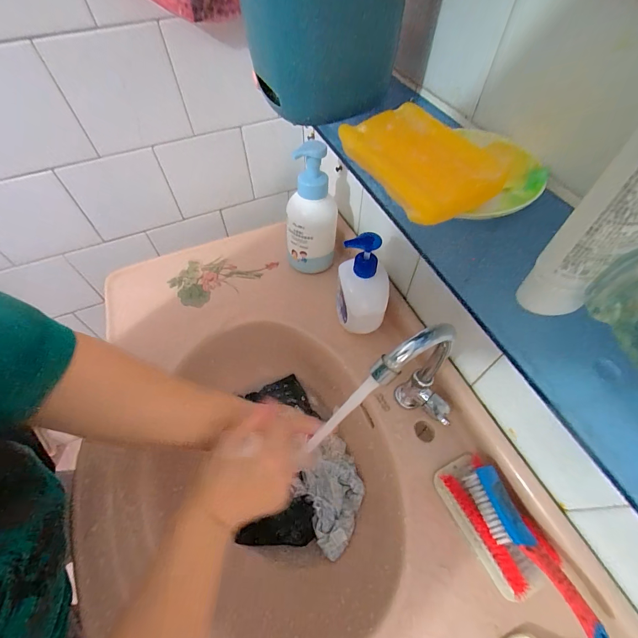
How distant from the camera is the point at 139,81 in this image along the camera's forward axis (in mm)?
459

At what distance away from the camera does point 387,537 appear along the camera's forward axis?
39.0 centimetres

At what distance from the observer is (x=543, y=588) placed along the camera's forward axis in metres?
0.334

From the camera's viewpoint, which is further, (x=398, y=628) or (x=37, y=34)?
(x=37, y=34)

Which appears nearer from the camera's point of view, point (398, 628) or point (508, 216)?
point (508, 216)

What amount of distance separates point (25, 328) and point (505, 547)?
1.626 feet

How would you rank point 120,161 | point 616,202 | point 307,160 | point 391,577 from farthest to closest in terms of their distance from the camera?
point 120,161 > point 307,160 > point 391,577 > point 616,202

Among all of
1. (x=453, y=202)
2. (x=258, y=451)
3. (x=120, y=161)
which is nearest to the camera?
(x=453, y=202)

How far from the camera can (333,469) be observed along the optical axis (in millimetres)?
464

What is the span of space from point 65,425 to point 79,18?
0.465m

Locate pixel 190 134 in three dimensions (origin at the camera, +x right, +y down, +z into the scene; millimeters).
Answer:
(-215, -306, 544)

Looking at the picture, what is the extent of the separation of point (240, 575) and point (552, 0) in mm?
593

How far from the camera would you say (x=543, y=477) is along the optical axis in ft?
1.166

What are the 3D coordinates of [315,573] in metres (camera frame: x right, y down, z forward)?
(-0.004, 0.317, 0.408)

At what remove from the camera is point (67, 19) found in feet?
1.261

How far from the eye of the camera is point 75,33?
39.7cm

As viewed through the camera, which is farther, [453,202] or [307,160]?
[307,160]

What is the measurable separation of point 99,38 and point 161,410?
464mm

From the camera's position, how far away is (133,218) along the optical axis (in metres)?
0.606

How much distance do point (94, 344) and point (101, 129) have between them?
364 mm

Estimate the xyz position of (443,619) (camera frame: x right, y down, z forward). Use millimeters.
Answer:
(122, 295, 321)

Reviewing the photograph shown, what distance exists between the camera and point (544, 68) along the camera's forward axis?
222 millimetres

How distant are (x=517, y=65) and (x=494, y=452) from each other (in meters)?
0.384
